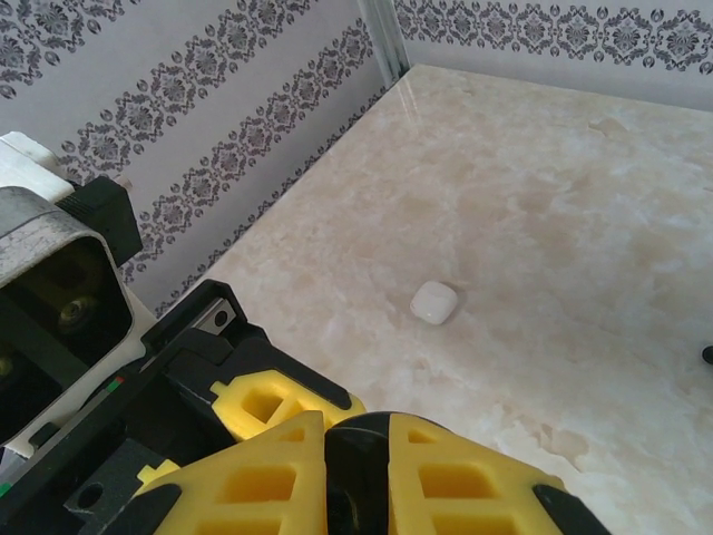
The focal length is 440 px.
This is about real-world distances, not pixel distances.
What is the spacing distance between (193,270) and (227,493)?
70.9 cm

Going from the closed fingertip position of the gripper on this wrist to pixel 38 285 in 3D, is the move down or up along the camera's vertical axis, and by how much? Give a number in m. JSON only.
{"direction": "up", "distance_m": 0.033}

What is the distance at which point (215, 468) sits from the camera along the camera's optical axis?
0.225 feet

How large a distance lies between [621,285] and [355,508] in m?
0.426

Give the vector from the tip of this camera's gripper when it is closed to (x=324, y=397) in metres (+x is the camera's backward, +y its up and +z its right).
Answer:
(-0.033, -0.001, -0.010)

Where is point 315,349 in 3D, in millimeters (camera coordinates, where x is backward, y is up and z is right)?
(-519, -91, -48)

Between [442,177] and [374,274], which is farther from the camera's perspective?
[442,177]

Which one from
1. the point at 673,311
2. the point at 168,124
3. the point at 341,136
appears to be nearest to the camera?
the point at 673,311

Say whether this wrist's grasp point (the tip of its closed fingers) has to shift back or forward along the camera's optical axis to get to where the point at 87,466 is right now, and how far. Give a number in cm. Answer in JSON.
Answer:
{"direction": "forward", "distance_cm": 2.2}

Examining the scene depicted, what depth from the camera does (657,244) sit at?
440mm

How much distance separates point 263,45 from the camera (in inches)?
25.71

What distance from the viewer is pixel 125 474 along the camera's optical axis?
0.360 ft

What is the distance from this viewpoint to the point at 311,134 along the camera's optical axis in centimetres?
78.0

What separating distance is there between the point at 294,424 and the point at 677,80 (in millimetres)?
640

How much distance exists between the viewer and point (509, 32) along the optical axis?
2.056 feet

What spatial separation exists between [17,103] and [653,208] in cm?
71.0

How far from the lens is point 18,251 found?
0.080m

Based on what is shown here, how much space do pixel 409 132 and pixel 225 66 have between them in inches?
11.36

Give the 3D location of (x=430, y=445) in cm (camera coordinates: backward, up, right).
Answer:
(-7.6, -3.0, 1.3)

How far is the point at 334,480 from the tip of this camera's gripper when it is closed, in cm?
1.1

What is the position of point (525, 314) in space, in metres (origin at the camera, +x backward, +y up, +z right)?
(-0.449, -0.044, 0.173)

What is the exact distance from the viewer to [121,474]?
0.110 metres

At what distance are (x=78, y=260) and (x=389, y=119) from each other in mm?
688

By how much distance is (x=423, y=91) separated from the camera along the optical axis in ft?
2.396

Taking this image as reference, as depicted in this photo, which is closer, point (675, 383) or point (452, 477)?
point (452, 477)

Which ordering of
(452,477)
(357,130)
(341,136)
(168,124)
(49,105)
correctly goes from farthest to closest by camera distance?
1. (341,136)
2. (357,130)
3. (168,124)
4. (49,105)
5. (452,477)

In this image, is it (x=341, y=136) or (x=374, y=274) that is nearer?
(x=374, y=274)
